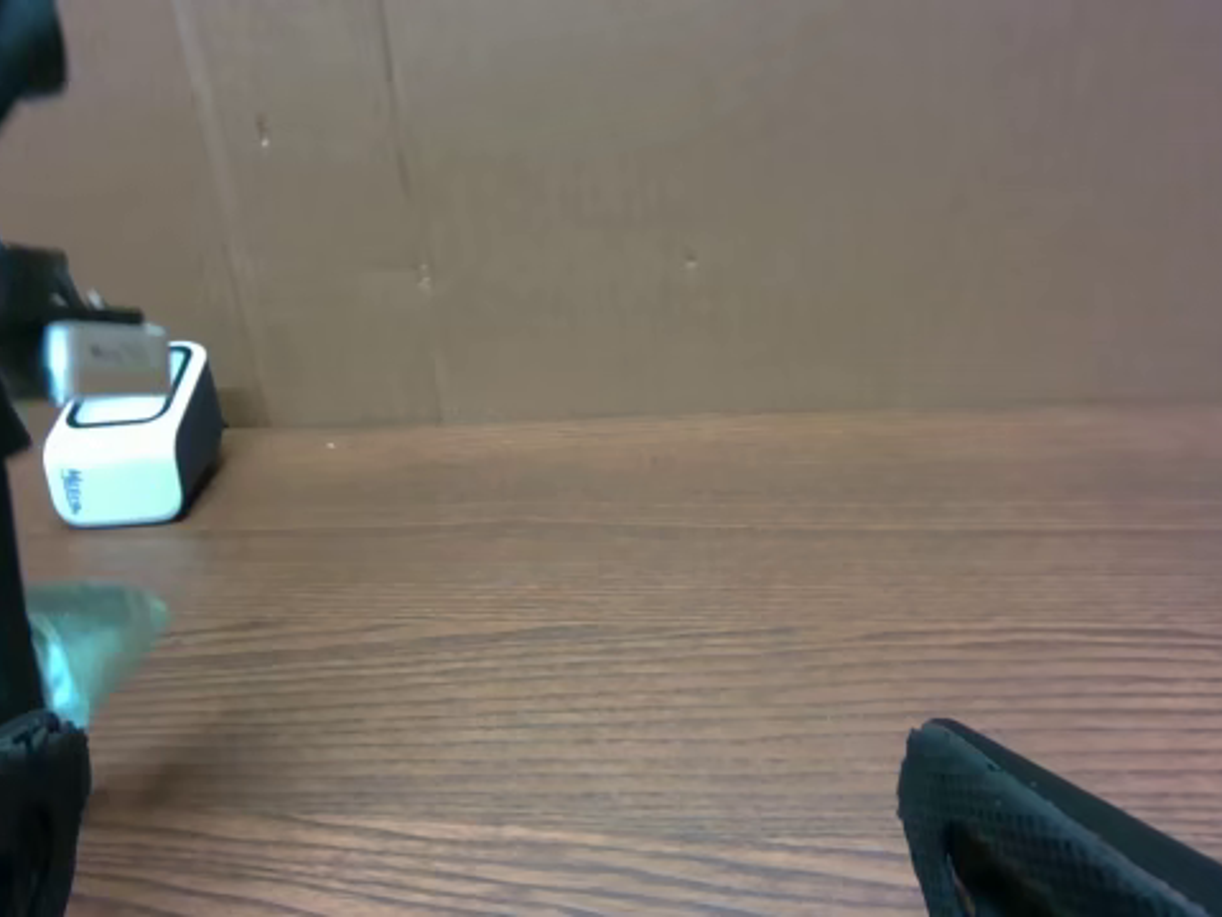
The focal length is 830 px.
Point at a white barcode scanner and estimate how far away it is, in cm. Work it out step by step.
Location: (128, 454)
Opposite edges: (45, 463), (220, 419)
Apparent size = sqrt((220 - 45)**2 + (463 - 419)**2) = 180 px
True size ~ 11.8 cm
Depth = focal length * true size / apparent size = 830 * 11.8 / 180 = 54.4 cm
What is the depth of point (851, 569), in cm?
43.1
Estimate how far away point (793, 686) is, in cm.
35.7
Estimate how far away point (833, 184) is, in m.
0.54
